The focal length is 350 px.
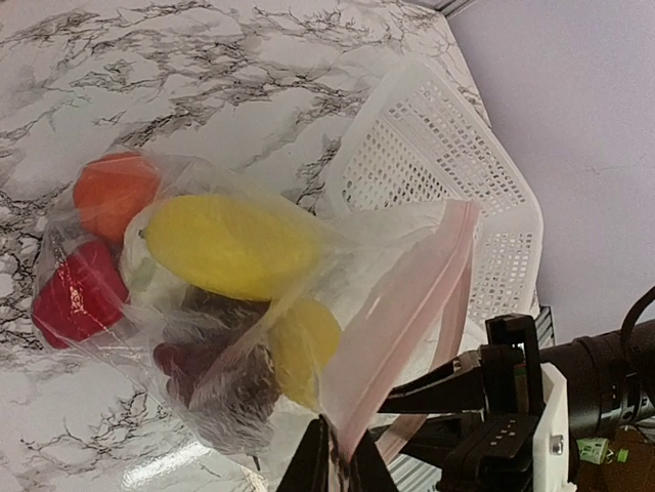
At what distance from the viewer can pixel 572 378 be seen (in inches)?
5.44

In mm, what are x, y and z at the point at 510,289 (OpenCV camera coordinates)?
(260, 54, 464)

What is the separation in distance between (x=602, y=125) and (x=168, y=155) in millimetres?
706

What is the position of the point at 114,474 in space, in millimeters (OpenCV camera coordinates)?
(-212, 213, 239)

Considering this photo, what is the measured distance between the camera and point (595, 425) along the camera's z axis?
0.423 ft

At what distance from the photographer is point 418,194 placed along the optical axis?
484 mm

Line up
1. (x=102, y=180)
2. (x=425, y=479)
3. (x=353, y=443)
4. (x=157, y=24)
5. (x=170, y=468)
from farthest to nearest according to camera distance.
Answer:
(x=425, y=479)
(x=157, y=24)
(x=170, y=468)
(x=102, y=180)
(x=353, y=443)

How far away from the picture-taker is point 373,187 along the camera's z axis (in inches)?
17.31

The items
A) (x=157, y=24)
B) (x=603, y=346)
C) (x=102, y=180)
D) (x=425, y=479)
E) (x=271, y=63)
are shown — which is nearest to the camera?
(x=603, y=346)

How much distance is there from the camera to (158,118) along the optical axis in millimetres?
305

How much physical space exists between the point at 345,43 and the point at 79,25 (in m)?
0.36

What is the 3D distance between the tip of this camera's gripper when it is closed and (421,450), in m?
0.10

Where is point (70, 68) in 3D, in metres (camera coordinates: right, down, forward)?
(-0.276, -0.193, 0.253)

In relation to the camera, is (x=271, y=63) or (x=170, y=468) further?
(x=271, y=63)

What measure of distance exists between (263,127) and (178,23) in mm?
175

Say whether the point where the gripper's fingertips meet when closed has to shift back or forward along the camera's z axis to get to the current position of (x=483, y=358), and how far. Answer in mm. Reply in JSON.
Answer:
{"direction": "forward", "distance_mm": 61}

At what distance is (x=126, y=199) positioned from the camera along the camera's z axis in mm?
233

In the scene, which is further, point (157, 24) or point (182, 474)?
point (157, 24)

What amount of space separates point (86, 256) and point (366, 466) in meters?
0.25

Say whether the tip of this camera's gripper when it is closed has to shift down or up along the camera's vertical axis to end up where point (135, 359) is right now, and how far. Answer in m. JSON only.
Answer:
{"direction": "down", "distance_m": 0.041}

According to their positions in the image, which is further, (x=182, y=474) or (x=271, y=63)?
(x=271, y=63)

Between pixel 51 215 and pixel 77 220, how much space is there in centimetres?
4.0

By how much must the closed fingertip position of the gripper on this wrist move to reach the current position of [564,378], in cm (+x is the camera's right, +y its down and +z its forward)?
(10.7, 0.6, 3.7)

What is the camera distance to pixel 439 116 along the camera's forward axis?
1.421 feet

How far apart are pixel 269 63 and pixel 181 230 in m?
0.29

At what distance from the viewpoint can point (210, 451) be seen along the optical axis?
11.58 inches

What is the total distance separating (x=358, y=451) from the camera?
7.2 cm
